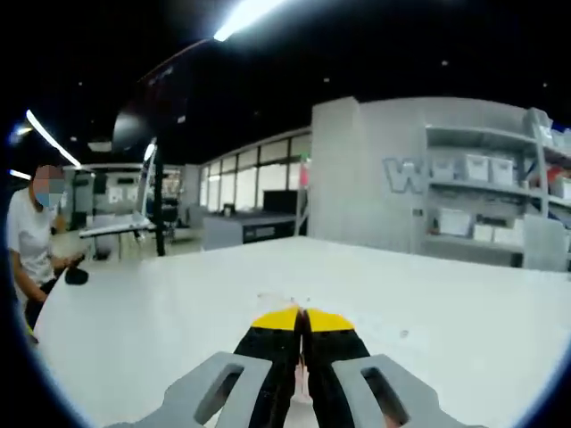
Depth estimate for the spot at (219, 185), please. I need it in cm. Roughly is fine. About 506 cm
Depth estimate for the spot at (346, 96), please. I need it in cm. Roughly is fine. About 239 cm
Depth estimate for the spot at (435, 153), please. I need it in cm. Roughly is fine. About 176 cm
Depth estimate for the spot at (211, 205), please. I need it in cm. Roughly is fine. About 507 cm
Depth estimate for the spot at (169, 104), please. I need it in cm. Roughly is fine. About 40 cm
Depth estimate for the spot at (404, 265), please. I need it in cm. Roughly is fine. About 61 cm
